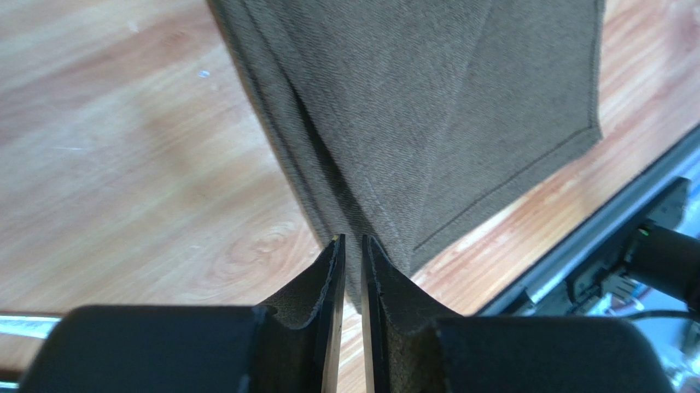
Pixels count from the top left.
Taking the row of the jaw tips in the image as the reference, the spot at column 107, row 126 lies above it.
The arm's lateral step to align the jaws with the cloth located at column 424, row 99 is 4 centimetres right.
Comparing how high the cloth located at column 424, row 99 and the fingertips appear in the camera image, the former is higher.
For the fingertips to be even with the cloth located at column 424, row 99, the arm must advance 9 centimetres.
